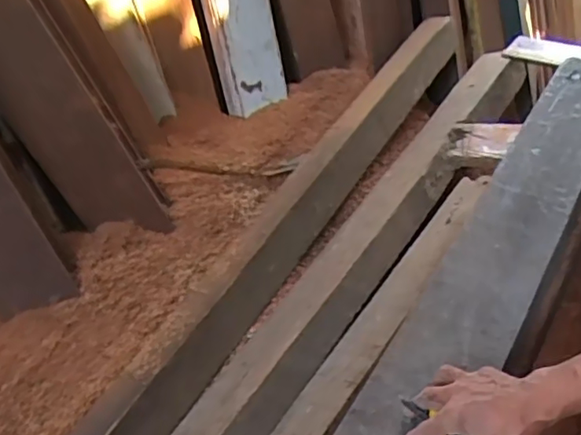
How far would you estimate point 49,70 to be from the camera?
972 millimetres

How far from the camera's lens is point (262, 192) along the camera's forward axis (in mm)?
1247

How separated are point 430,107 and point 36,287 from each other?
42.74 inches

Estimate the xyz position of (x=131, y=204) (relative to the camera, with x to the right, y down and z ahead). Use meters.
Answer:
(-0.272, -0.018, 1.101)

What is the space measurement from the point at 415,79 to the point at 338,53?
205 mm

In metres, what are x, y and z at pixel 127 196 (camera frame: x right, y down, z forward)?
(-0.276, -0.032, 1.095)

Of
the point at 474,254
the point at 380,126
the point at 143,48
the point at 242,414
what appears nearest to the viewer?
the point at 474,254

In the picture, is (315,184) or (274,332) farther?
(315,184)

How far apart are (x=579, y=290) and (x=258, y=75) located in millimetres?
1014

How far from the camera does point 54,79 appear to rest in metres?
0.98

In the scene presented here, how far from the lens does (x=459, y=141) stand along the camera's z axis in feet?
3.76

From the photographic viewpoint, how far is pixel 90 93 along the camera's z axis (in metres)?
1.01

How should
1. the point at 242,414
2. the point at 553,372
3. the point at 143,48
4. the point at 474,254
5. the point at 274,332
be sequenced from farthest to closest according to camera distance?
the point at 143,48 → the point at 274,332 → the point at 242,414 → the point at 474,254 → the point at 553,372

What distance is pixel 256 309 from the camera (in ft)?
3.67

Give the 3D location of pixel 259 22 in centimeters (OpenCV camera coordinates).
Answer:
(-4.9, -37.9, 120.2)

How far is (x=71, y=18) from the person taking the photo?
3.313 ft

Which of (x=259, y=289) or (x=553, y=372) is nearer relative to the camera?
(x=553, y=372)

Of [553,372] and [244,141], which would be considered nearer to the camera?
[553,372]

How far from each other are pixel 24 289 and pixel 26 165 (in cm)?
20.1

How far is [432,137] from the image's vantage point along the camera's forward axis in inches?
53.85

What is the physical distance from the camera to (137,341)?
1.06 m

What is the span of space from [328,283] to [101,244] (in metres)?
0.41

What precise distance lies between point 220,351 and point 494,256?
52.0 centimetres
